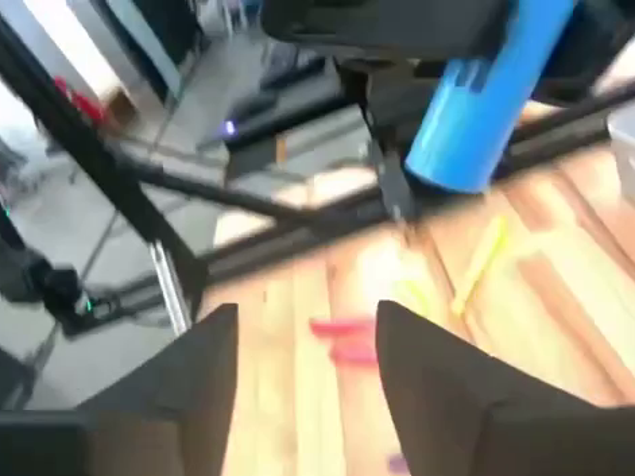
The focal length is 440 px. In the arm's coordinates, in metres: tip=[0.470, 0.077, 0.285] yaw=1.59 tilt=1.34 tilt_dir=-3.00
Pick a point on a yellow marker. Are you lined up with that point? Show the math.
Yellow marker: pixel (496, 229)
Going straight down, the gripper lands: below the picture
Error right in the picture ~ 0.127 m
Error up in the picture ~ 0.325 m
Picture right, in the arm's axes = (cos(yaw), sin(yaw)) = (cos(1.59), sin(1.59)) = (-0.019, 1.000)
Picture up, in the arm's axes = (-sin(yaw), cos(yaw)) = (-1.000, -0.019)
Move = error right * picture right + error up * picture up = 0.127 * (-0.019, 1.000) + 0.325 * (-1.000, -0.019) = (-0.327, 0.121) m
New position = tip + move = (0.470, 0.077) + (-0.327, 0.121) = (0.143, 0.198) m
Length of the move = sqrt((-0.327)**2 + 0.121**2) = 0.349 m
Lined up (within 0.02 m)? 0.349 >= 0.02, so no
